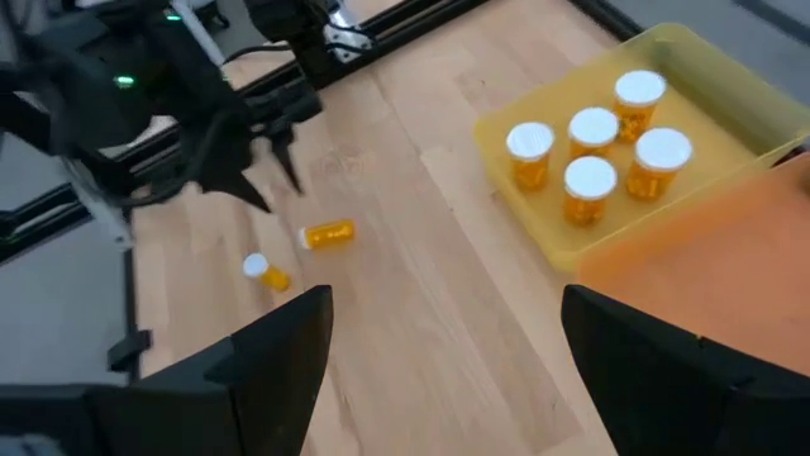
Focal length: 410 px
- Taking error as where the robot ended minus where it should be, in image x increasing rightward: if it should be at the bottle at pixel (x=327, y=234) but ended at the cap at pixel (x=591, y=177), is the error negative or positive? Answer in JSON.
- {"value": "positive"}
- From the camera's view, which way should the cap at pixel (x=591, y=177) be slid if it is meant to get closer to the bottle at pixel (x=327, y=234) sideways: right or left? Answer in JSON.
- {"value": "left"}
